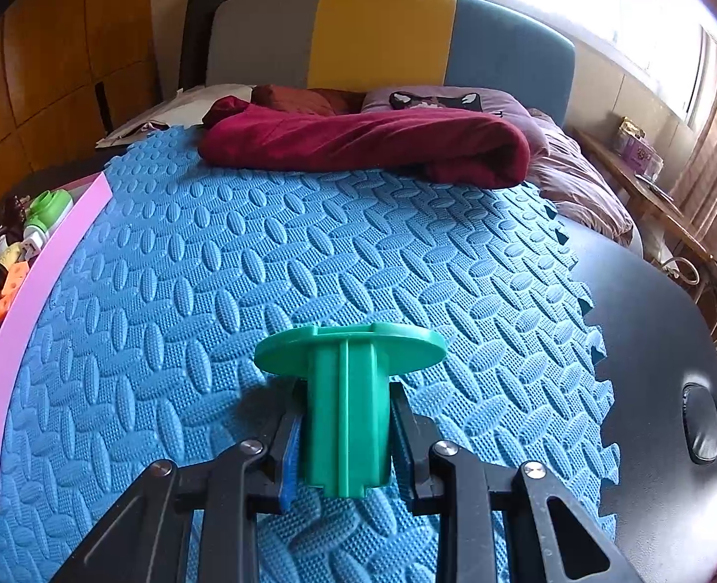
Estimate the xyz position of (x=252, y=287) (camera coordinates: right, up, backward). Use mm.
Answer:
(-59, 3, -162)

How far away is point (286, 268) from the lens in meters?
0.174

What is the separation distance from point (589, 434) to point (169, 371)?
23.3 centimetres

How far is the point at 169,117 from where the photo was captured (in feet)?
1.401

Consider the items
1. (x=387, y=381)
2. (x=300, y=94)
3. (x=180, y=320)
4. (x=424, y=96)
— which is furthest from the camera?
(x=424, y=96)

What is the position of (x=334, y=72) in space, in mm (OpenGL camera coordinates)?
(-58, 615, -679)

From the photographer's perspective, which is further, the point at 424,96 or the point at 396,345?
the point at 424,96

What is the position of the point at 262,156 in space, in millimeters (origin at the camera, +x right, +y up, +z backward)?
(-84, 122, -241)

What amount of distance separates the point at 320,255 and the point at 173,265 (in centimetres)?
9.7

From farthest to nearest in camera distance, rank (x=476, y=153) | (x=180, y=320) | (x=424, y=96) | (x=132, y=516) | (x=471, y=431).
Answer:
(x=424, y=96)
(x=476, y=153)
(x=180, y=320)
(x=471, y=431)
(x=132, y=516)

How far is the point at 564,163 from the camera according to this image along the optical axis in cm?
39.9

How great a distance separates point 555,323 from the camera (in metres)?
0.173

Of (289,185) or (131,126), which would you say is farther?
(131,126)

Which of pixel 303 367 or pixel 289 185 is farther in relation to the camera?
pixel 289 185

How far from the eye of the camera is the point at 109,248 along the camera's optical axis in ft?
0.567

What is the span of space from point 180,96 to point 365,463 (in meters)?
0.944

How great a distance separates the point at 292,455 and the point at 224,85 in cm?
83.7

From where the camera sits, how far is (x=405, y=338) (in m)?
0.101

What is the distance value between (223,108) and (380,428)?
38.1 cm

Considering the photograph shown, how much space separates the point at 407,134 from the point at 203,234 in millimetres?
175

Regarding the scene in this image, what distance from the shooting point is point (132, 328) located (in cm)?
13.4

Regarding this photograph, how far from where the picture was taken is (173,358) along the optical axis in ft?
0.420

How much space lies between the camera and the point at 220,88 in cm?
56.6
